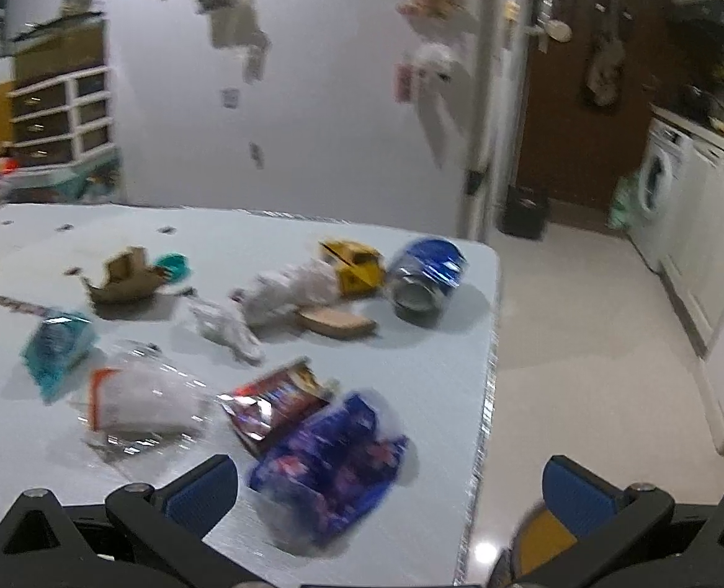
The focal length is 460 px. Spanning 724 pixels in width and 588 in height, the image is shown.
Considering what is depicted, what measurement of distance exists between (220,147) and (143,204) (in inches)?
16.14

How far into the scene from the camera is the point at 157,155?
4.522ft

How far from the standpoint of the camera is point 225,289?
1.846 feet

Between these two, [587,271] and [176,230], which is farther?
[587,271]

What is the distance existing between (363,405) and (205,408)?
0.505ft

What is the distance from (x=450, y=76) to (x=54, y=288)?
0.93 meters

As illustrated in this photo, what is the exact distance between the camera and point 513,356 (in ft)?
5.36

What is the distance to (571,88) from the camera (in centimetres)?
263.5

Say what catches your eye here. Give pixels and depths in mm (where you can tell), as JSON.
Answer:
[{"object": "clear plastic bag", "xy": [143, 408]}, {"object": "teal packet", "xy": [58, 347], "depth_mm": 403}, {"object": "purple flowered wrapper", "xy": [329, 464], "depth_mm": 303}, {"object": "red snack packet", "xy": [273, 402], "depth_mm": 360}, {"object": "crushed blue can", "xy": [425, 278], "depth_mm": 479}]

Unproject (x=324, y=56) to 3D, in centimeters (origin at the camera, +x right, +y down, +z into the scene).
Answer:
(-10.4, -61.9, 108.6)

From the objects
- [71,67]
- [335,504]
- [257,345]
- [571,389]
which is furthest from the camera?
[571,389]

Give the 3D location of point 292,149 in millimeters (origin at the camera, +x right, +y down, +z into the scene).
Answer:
(-195, -408, 1246)

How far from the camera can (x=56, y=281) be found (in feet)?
1.94

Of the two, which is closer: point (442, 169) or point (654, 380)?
point (442, 169)

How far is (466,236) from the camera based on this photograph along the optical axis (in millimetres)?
1276

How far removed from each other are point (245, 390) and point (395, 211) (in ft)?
3.13

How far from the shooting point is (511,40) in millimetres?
1340

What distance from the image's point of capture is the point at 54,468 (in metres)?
0.32
